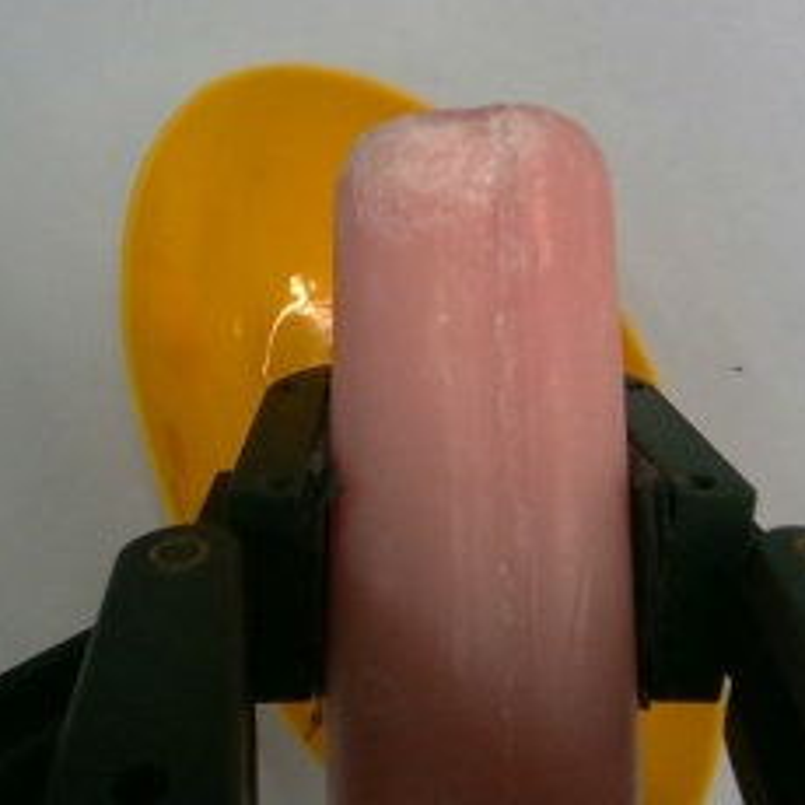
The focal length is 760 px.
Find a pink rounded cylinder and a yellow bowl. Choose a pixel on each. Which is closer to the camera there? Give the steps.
Pink rounded cylinder: at (481, 586), depth ≈ 7.2 cm
Yellow bowl: at (229, 285), depth ≈ 12.7 cm
Comparison: 7.2 < 12.7
Closer: pink rounded cylinder
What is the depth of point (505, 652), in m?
0.071
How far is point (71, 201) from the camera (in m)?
0.171
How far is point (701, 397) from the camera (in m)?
0.174
